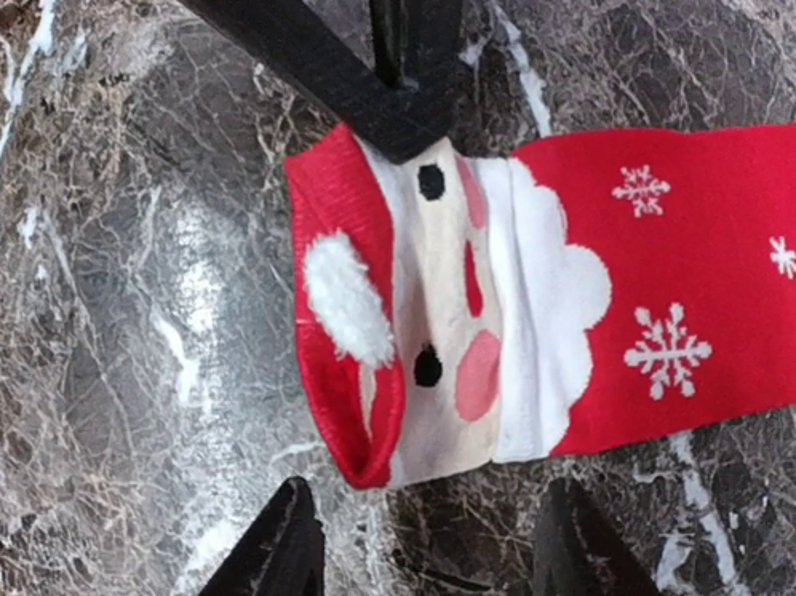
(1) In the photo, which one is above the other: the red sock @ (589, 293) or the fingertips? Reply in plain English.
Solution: In the photo, the red sock @ (589, 293) is above the fingertips.
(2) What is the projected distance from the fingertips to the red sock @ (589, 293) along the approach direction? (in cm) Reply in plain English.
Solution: In the gripper's forward direction, the gap from the tips to the red sock @ (589, 293) measures 6.5cm.
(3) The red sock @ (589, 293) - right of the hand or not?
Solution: yes
